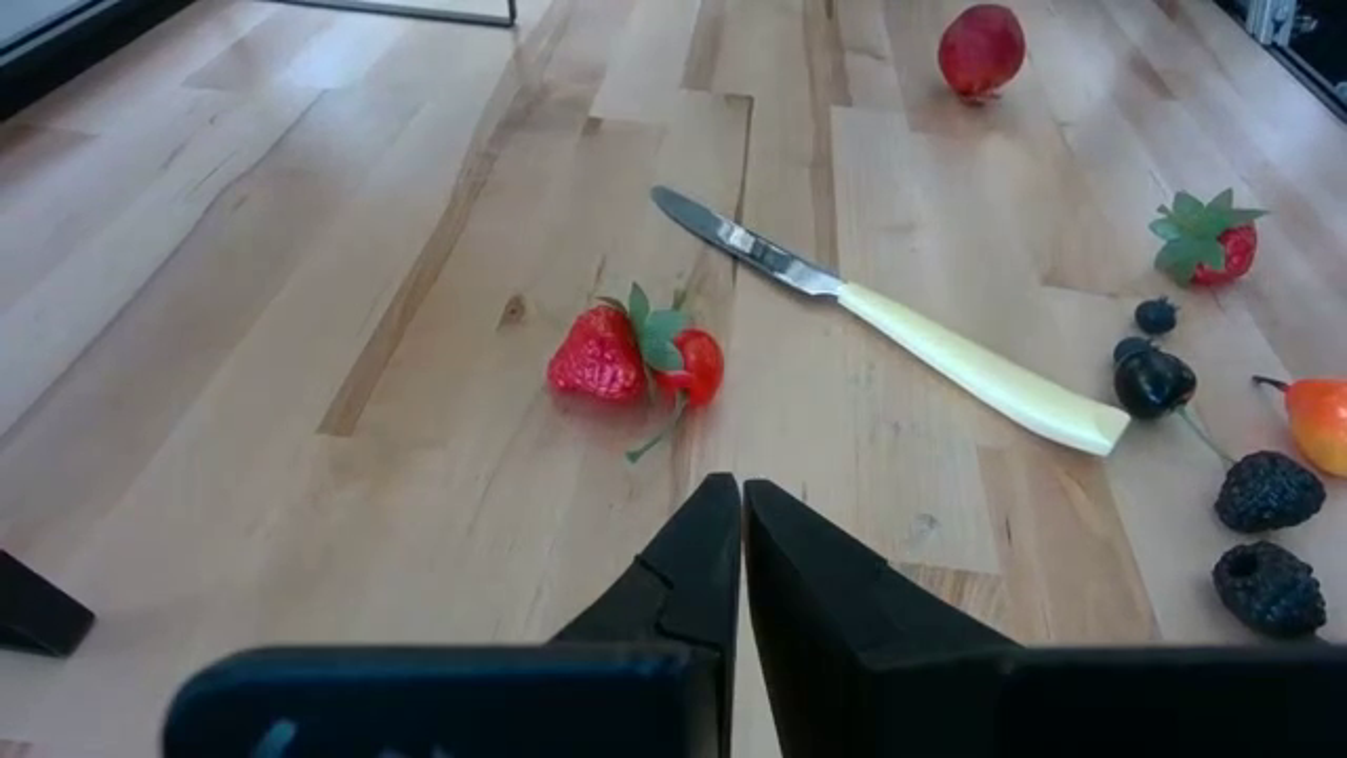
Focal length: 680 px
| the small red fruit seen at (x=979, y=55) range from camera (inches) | 15.1 |
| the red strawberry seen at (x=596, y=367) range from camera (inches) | 8.7 |
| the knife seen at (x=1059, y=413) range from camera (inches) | 9.0 |
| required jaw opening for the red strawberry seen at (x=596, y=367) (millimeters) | 29 |
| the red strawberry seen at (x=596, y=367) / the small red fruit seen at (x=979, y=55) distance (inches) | 12.3 |
